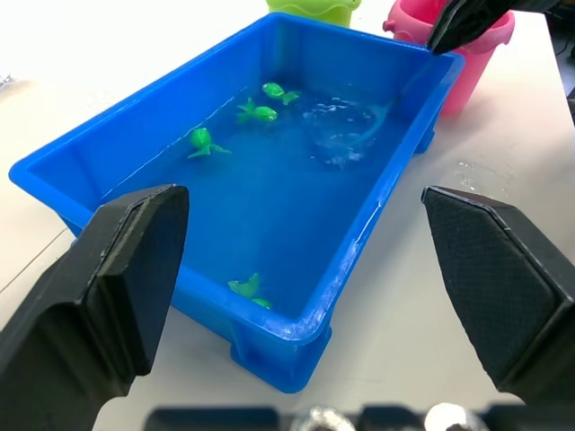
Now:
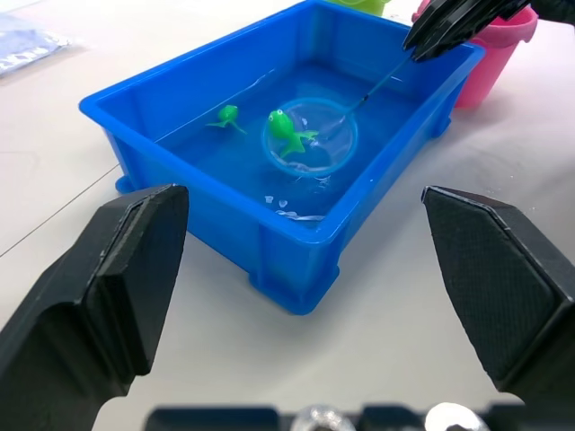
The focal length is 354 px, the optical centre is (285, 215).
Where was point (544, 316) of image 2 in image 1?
on the gripper
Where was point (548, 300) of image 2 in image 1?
on the gripper
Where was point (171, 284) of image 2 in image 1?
on the gripper
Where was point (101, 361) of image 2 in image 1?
on the gripper
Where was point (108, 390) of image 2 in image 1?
on the gripper
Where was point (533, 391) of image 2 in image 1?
on the gripper
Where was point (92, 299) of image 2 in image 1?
on the gripper
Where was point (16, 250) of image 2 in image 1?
out of view
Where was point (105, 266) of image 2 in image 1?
on the gripper
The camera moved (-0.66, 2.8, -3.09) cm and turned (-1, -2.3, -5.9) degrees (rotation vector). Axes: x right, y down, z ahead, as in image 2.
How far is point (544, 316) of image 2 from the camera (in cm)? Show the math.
Same point in image 1: it moves with the camera, so can't triangulate
Estimated depth ~ 5.7 cm
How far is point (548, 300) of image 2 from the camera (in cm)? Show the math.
Same point in image 1: it moves with the camera, so can't triangulate
Estimated depth ~ 5.7 cm
